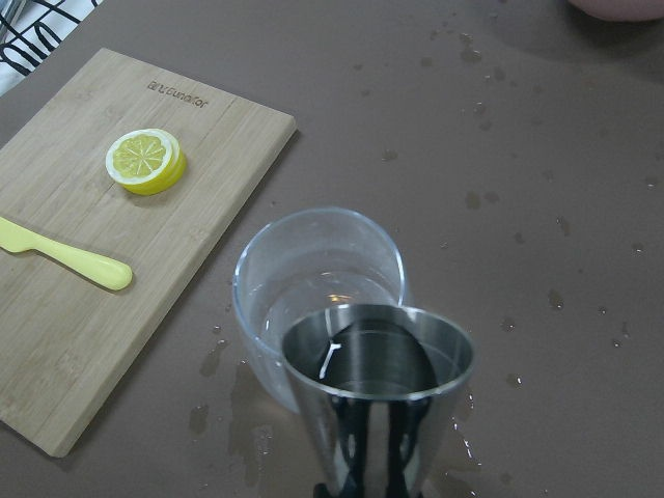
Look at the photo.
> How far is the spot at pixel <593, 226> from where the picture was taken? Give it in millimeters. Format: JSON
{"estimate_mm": 388}
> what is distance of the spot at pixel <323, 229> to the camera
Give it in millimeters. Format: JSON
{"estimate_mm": 192}
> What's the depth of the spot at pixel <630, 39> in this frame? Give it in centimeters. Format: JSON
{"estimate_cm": 47.8}
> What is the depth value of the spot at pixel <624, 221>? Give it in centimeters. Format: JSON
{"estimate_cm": 38.8}
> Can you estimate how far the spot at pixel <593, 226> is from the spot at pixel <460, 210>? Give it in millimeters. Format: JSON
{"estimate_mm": 106}
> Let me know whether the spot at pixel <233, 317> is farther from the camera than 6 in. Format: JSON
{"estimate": true}
